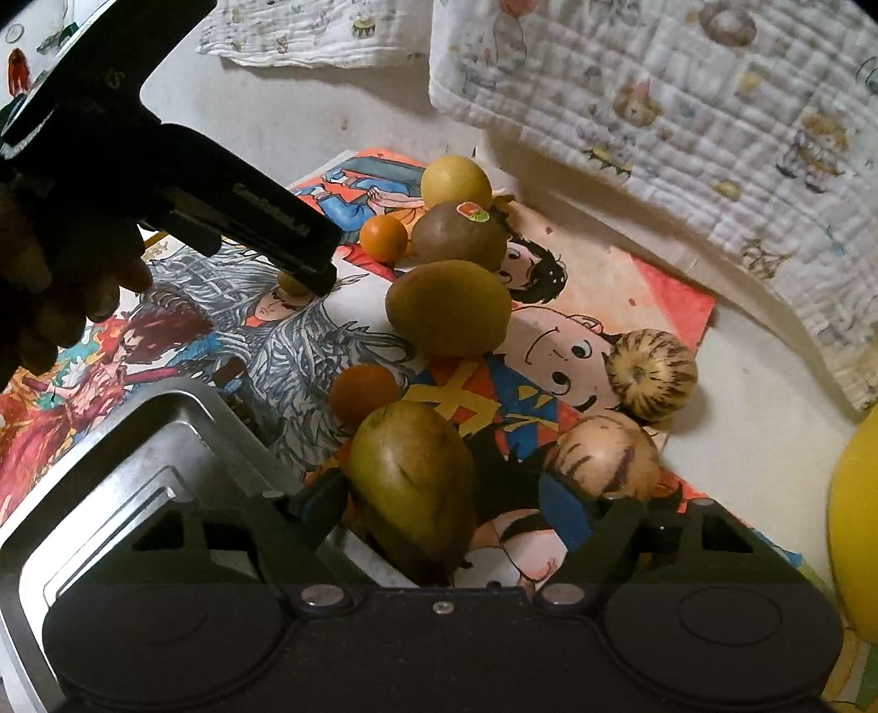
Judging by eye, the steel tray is 17.7 cm from the camera.
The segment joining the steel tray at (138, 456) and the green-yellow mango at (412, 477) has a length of 16.2 cm.
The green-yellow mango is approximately 4.7 cm in width.
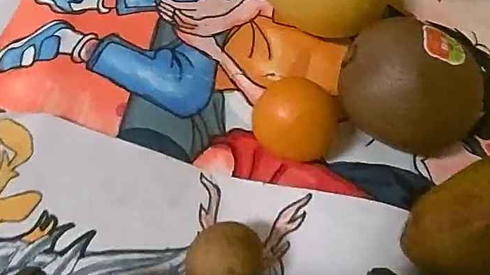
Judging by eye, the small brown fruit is 17.4 cm from the camera.
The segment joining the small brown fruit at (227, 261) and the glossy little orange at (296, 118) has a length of 6.3 cm.
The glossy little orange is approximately 3.5 cm in width.
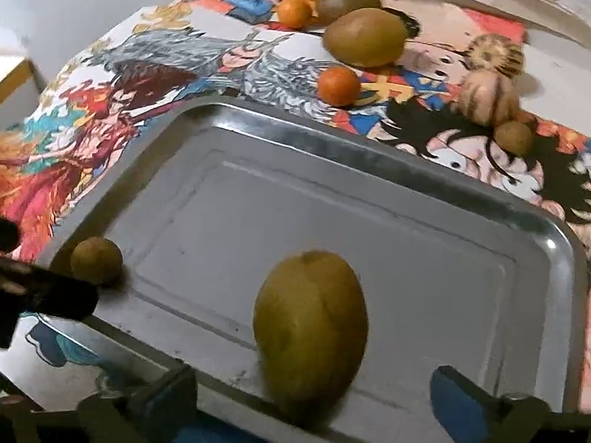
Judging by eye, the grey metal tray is 29.3 cm from the camera.
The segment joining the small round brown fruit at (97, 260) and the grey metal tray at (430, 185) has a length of 21.2 cm.
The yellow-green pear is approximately 5.0 cm in width.
